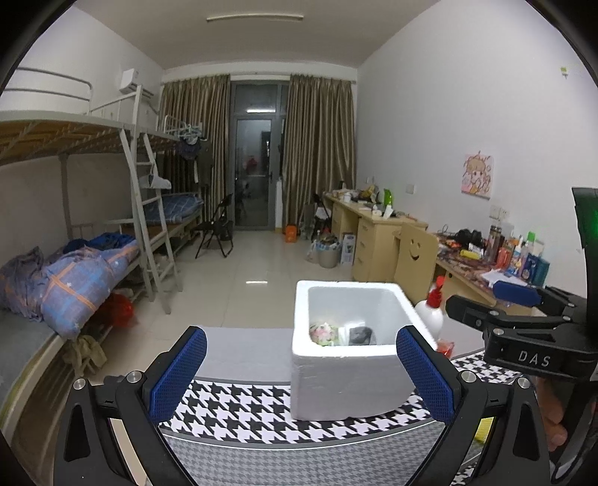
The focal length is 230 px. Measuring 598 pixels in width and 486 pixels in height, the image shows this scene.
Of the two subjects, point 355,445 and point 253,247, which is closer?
point 355,445

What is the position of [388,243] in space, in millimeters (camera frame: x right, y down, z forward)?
(719, -136, 1800)

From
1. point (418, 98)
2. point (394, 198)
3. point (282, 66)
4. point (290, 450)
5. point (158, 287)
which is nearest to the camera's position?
point (290, 450)

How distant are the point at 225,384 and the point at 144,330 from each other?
1477mm

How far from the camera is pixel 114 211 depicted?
84.38 inches

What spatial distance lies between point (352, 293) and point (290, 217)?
11.045 feet

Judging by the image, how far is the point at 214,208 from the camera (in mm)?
3449

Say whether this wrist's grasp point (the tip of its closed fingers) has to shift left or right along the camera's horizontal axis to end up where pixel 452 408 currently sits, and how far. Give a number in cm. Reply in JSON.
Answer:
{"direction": "right", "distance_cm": 5.3}

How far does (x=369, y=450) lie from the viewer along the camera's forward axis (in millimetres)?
233

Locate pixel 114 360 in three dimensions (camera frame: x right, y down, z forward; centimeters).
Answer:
(-119.7, 64.9, 101.2)

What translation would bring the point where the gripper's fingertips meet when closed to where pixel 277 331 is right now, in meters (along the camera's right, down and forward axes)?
(-0.052, 0.121, 0.360)

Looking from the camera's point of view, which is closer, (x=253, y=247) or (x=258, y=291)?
(x=258, y=291)

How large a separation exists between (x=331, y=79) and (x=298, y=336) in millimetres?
4095

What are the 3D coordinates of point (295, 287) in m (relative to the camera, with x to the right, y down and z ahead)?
(-0.047, 0.259, 2.186)

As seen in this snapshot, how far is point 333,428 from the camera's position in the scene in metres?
0.274

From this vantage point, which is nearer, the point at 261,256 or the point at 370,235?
the point at 370,235

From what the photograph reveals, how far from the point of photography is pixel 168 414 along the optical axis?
0.061 meters

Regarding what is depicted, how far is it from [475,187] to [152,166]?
2.420 m

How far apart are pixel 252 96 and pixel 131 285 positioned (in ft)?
10.804

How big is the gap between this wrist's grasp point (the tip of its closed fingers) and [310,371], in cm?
13.6

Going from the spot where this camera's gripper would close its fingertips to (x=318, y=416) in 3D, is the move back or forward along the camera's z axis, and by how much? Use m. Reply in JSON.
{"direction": "forward", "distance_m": 0.149}

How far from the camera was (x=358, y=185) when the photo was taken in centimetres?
339.2

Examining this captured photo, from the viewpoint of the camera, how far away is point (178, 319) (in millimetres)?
1560

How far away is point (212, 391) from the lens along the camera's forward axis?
32.1 cm

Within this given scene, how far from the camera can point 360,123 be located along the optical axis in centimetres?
309.0

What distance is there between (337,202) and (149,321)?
235.9cm

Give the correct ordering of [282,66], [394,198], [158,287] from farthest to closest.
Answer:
1. [282,66]
2. [394,198]
3. [158,287]
